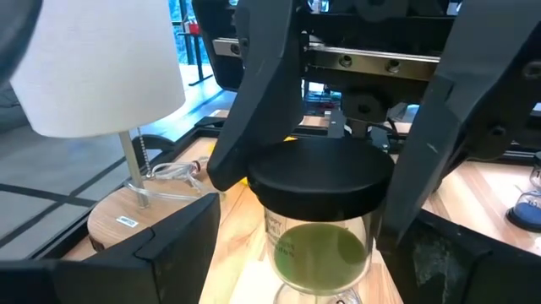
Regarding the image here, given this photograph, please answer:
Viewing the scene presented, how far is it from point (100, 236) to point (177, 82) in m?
0.209

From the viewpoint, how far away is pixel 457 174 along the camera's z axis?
1.612ft

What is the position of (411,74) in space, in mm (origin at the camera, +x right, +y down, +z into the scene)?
(57, -33, 111)

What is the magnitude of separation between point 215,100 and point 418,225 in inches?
155.36

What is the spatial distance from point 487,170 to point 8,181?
295.6 cm

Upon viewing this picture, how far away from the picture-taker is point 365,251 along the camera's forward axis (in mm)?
80

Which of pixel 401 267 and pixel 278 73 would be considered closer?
pixel 401 267

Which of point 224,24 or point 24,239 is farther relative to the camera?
point 24,239

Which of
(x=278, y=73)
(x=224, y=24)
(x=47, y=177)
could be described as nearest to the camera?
(x=278, y=73)

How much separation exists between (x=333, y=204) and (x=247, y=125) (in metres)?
0.039

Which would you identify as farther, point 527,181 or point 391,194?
point 527,181

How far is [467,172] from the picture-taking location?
19.56 inches

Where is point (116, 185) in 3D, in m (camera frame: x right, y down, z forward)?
(-1.179, 0.233, 2.053)

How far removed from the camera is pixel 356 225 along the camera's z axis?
2.91 inches

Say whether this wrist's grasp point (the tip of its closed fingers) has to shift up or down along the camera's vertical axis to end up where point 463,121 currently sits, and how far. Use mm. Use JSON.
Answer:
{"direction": "up", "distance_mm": 28}

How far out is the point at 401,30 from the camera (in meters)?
0.109

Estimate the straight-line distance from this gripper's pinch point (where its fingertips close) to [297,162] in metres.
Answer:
0.031

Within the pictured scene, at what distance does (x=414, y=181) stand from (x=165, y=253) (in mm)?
62

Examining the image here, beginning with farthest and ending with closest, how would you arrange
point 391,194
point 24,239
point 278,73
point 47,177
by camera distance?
point 47,177
point 24,239
point 278,73
point 391,194

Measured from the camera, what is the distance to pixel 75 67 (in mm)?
231

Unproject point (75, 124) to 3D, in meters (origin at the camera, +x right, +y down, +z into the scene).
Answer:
(-0.179, -0.027, 0.246)

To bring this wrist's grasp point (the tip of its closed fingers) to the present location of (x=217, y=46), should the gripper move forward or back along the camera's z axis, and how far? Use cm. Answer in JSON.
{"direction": "forward", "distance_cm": 3.9}

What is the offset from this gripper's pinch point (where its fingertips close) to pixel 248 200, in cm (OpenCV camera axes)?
(-4.9, 5.5, 33.1)

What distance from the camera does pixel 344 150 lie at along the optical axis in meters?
0.088

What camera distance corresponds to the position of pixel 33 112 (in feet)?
0.817

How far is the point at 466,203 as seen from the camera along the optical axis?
41.9 centimetres

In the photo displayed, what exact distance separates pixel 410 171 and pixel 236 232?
33.6cm
